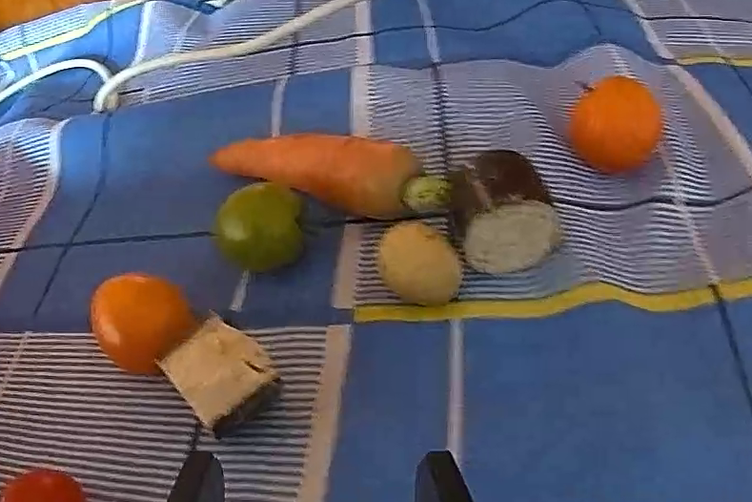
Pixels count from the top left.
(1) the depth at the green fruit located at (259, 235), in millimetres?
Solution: 206mm.
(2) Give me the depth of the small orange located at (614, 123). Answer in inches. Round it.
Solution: 8in.
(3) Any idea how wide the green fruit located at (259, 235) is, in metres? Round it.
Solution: 0.03m.
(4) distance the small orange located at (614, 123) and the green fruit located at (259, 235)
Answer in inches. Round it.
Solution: 5in.
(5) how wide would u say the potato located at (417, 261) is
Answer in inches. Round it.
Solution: 1in.
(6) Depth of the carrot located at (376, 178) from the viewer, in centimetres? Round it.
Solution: 21cm.
